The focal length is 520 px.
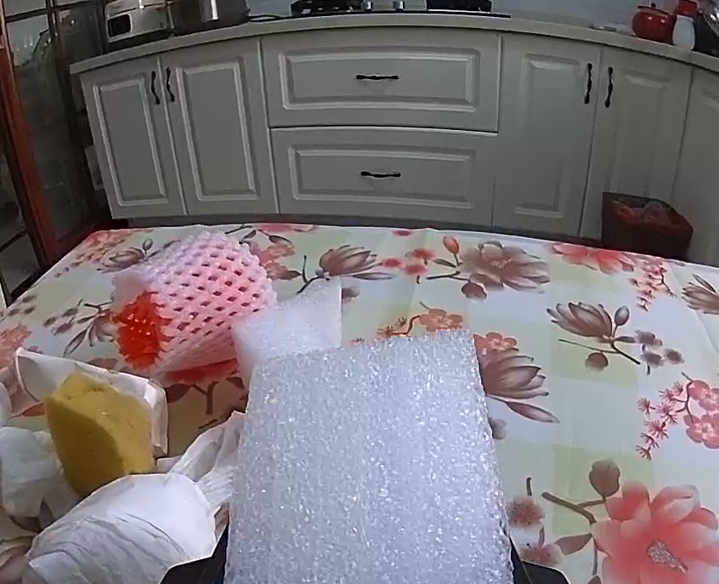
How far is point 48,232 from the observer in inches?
72.98

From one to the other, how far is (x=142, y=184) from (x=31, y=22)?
2.954ft

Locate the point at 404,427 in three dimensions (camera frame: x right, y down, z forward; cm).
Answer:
(0.9, 2.7, 10.3)

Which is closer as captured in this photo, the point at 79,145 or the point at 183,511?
the point at 183,511

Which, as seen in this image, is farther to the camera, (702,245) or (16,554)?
(702,245)

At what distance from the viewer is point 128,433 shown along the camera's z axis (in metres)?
0.197

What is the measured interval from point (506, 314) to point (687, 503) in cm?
18.2

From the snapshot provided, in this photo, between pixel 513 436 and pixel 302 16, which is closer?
pixel 513 436

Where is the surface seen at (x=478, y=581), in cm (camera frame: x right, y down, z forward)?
(2.1, 4.9, 7.9)

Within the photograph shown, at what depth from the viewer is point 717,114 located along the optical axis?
111.4cm

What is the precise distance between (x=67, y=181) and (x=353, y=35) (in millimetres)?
1364

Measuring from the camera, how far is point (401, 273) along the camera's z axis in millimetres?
410

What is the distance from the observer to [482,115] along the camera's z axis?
5.011ft

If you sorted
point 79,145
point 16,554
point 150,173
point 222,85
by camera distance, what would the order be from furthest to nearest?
point 79,145 → point 150,173 → point 222,85 → point 16,554

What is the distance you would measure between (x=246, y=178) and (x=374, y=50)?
25.23 inches

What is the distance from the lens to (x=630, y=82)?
1.346 m

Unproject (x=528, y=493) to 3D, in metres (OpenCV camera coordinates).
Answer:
(0.081, 0.094, 0.228)

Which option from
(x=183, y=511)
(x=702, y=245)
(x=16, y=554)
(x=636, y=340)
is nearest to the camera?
(x=183, y=511)

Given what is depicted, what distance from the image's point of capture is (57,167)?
6.370 feet

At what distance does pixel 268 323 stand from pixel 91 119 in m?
1.970

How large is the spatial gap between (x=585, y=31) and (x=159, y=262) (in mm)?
1497

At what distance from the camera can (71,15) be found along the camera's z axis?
5.970ft

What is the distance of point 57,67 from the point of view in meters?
1.831
